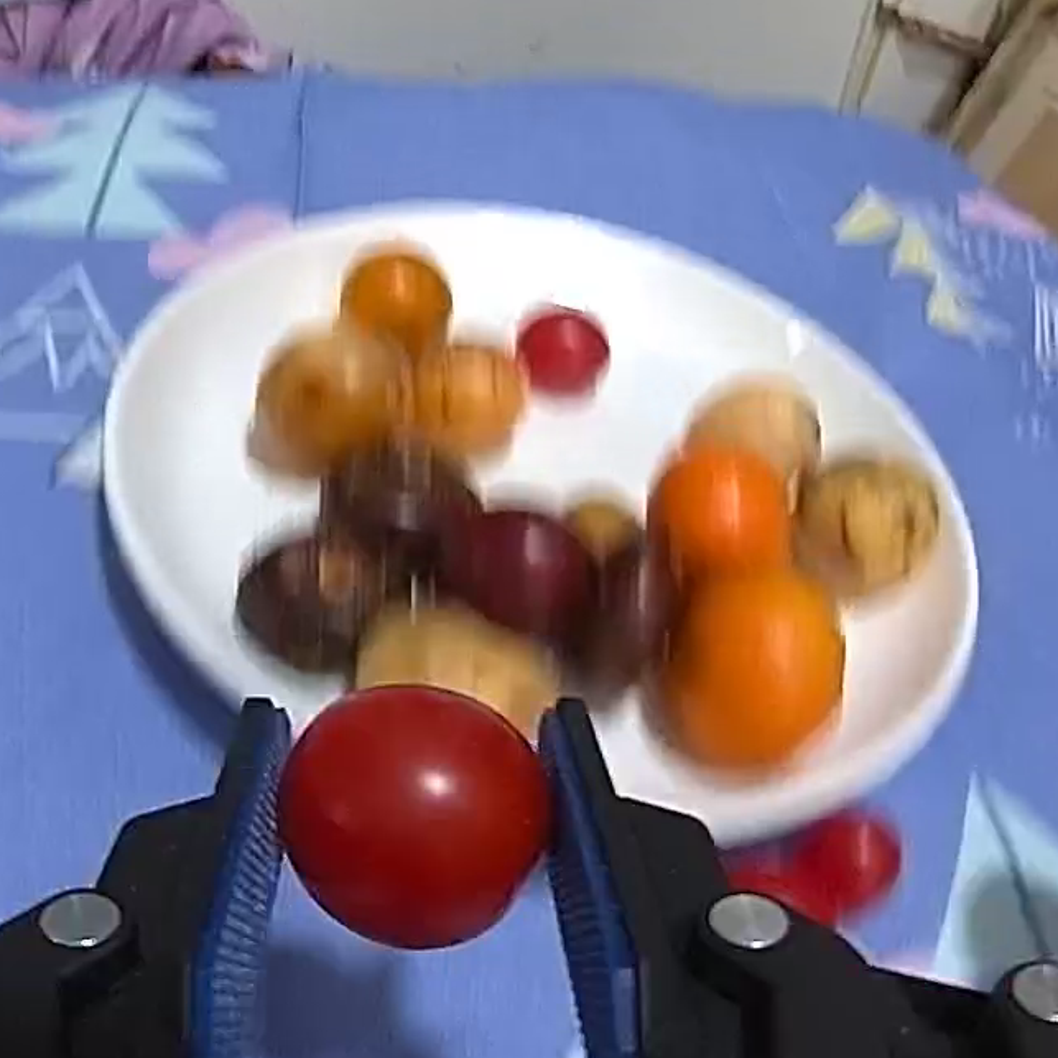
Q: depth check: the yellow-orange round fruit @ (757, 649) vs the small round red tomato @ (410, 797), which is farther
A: yellow-orange round fruit
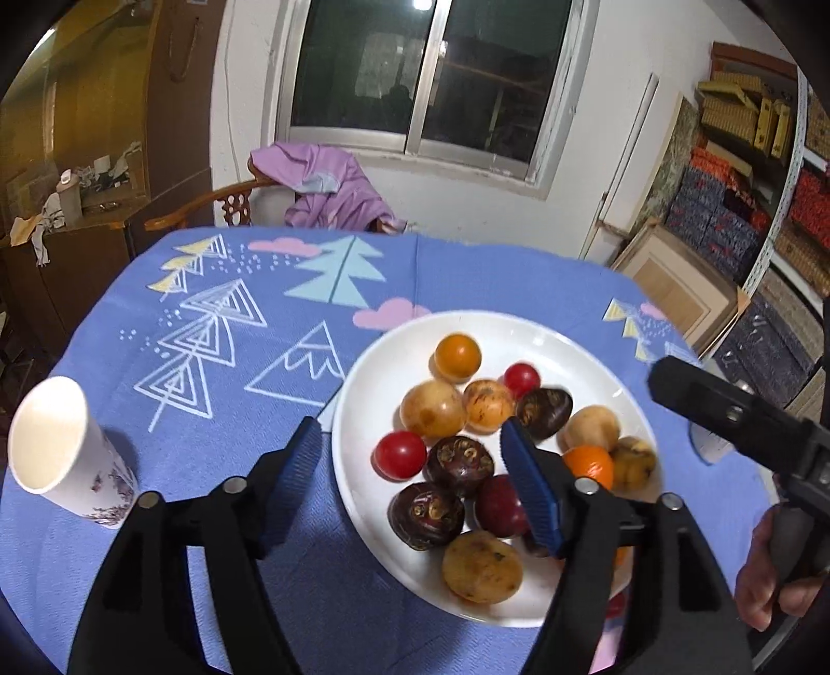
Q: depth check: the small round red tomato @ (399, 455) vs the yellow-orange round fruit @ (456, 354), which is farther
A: yellow-orange round fruit
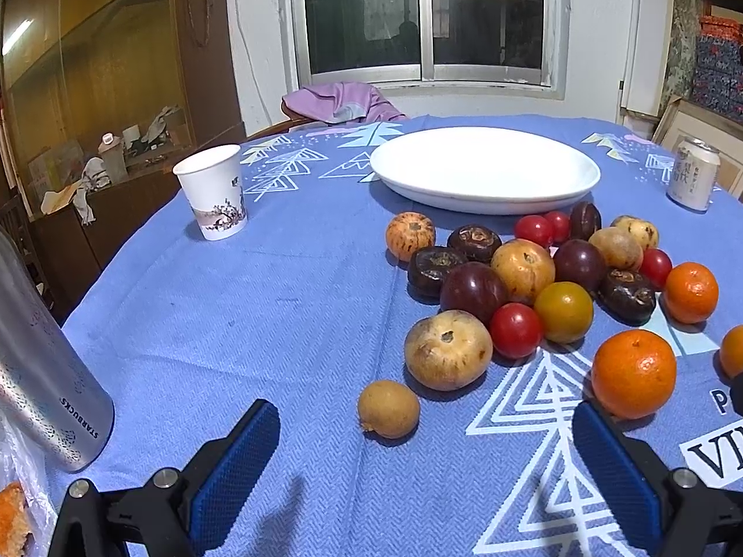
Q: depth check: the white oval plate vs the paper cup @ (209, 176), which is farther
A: white oval plate
